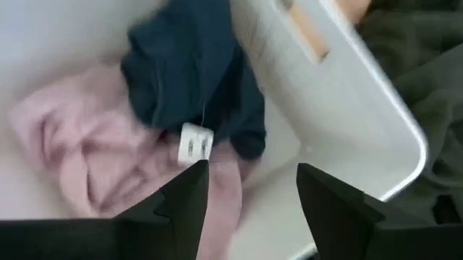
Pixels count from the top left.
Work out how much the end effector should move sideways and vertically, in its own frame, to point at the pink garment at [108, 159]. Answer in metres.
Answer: left by 0.143 m; down by 0.060 m
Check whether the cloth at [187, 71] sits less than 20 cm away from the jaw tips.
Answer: yes
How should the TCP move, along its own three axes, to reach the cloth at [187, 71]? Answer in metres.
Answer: left by 0.056 m; up by 0.029 m; forward by 0.147 m
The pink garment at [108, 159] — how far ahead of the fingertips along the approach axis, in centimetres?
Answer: 12.9 cm
